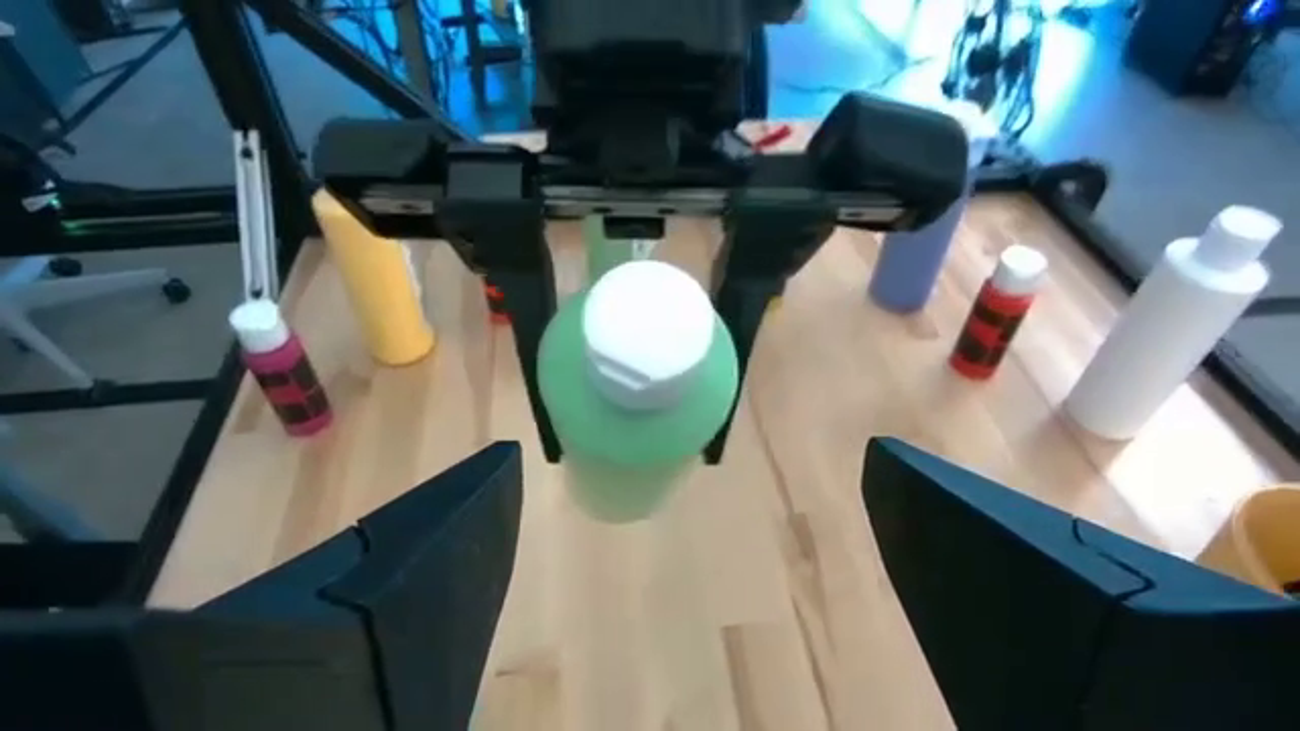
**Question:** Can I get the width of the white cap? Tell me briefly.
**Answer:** The white cap is roughly 2.6 centimeters across.

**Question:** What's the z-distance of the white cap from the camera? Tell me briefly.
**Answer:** The distance between the lens and the white cap is 13.3 centimeters.

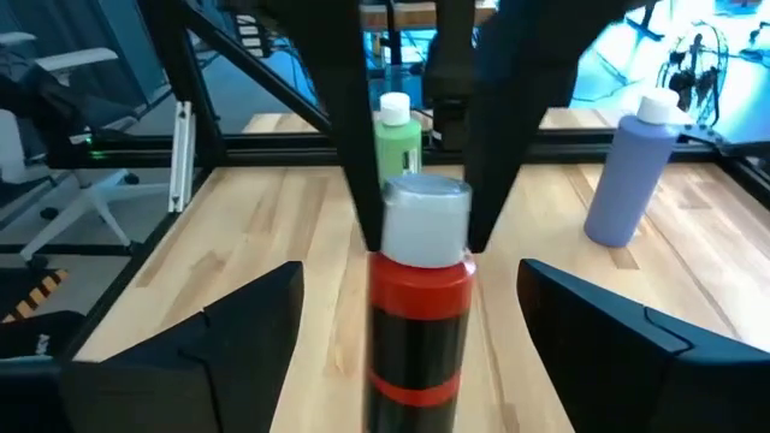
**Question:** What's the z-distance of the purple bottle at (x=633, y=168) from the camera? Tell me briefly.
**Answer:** The distance between the lens and the purple bottle at (x=633, y=168) is 37.0 centimeters.

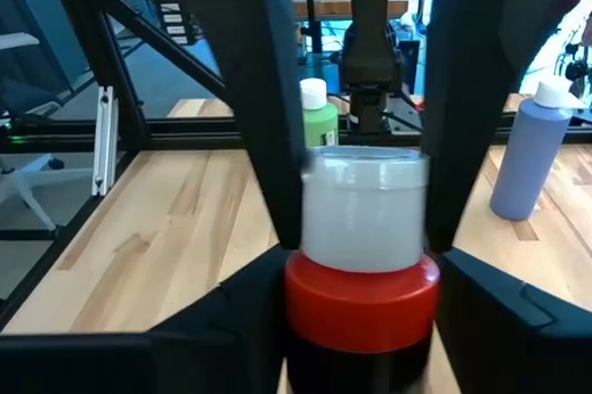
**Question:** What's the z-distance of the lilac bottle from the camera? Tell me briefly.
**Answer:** The distance between the lens and the lilac bottle is 38.4 centimeters.

